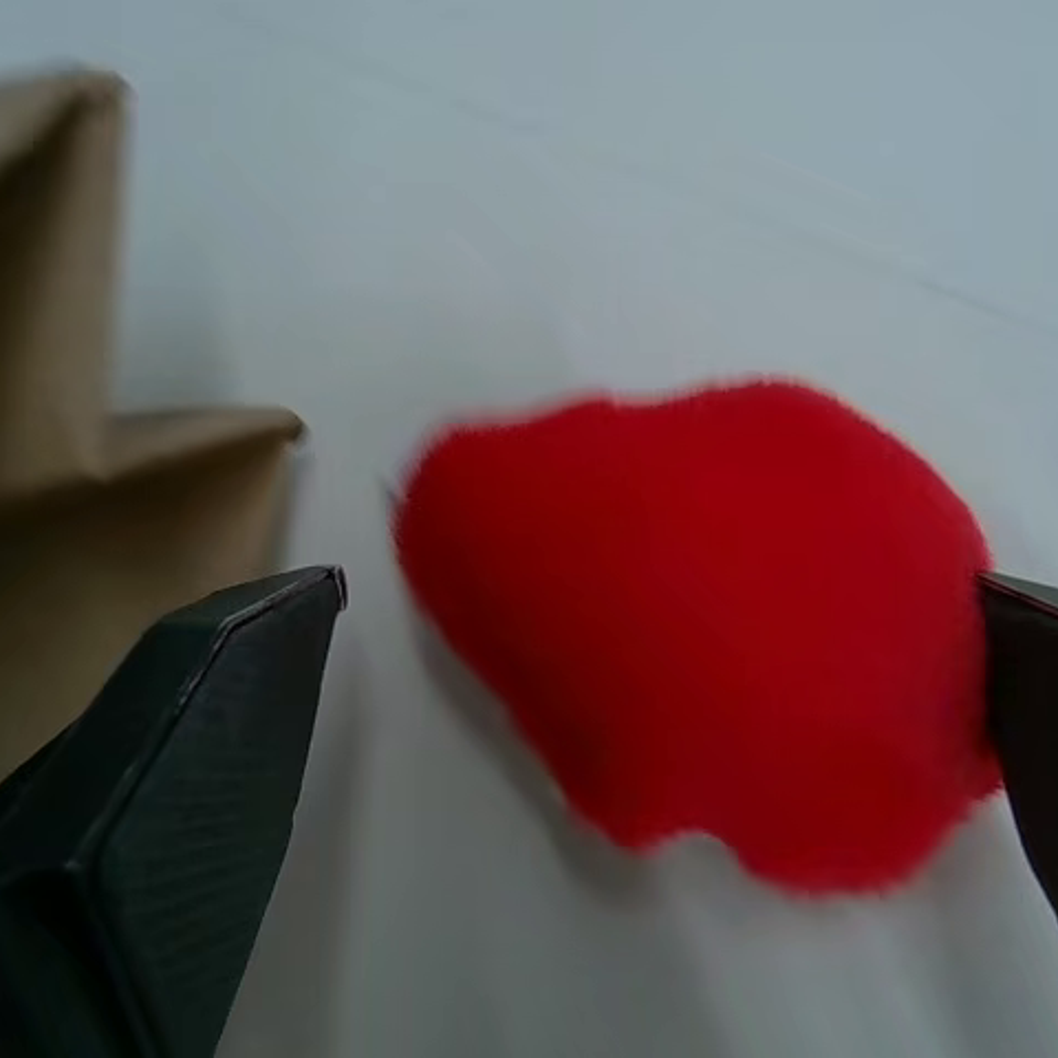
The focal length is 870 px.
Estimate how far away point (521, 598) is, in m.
0.095
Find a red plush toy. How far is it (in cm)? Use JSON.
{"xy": [708, 620], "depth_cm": 8.9}
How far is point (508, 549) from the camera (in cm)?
9.6
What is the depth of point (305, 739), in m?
0.089
